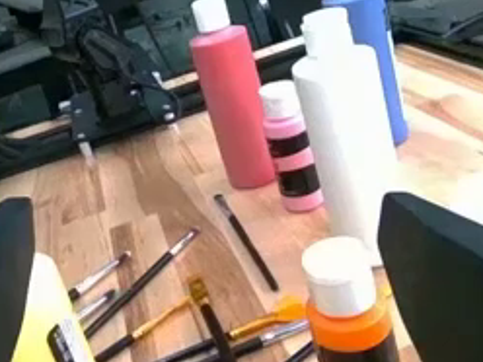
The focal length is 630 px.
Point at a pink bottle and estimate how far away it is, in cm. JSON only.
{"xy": [221, 51], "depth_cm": 51.2}
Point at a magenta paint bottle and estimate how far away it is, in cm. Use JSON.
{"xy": [291, 158], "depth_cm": 47.4}
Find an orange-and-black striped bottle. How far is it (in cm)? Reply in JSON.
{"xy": [347, 310], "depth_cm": 24.8}
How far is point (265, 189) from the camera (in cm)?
54.2
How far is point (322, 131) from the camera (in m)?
0.38
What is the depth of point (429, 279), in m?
0.09
